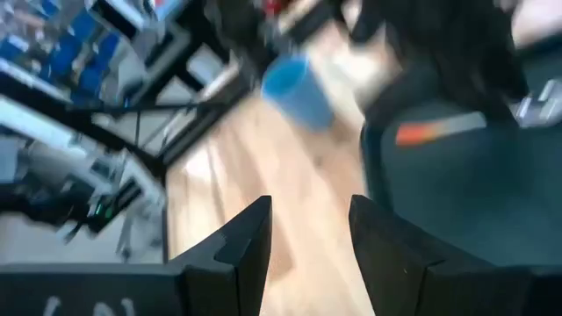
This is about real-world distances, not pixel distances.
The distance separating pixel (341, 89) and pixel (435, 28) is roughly 27 centimeters.
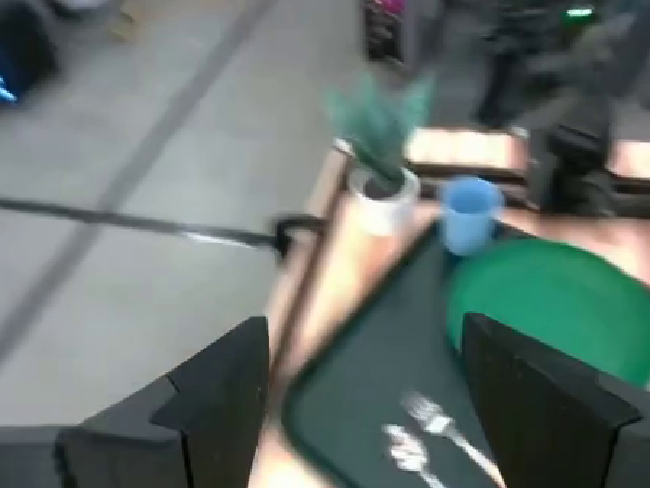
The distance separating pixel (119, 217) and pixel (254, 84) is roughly 115 centimeters.
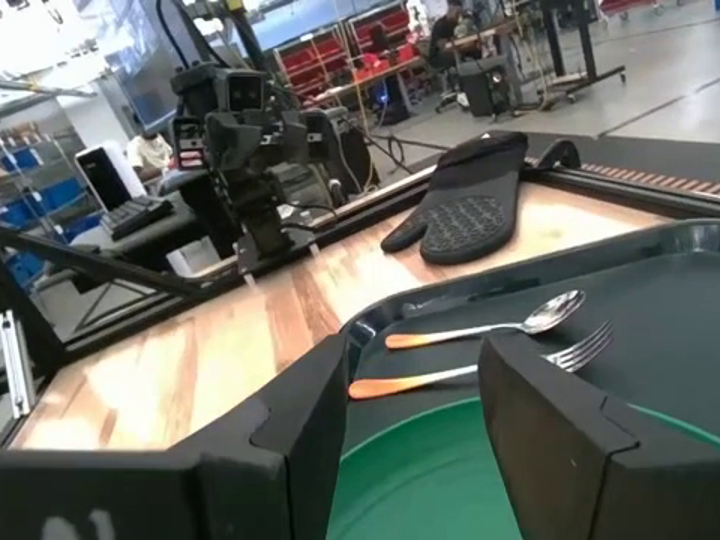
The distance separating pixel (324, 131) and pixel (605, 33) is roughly 565 centimeters.
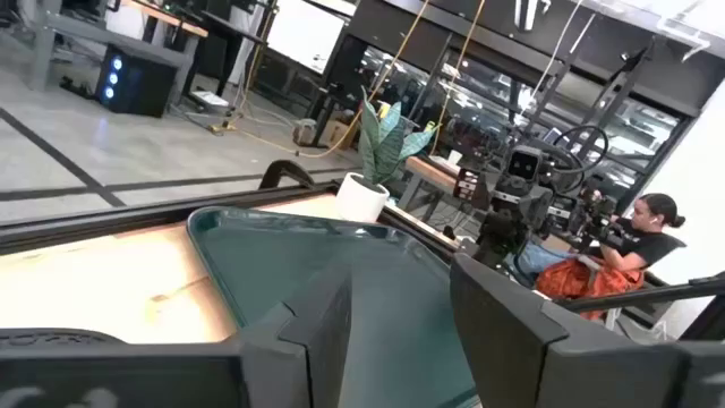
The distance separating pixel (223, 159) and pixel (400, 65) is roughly 267 centimeters.
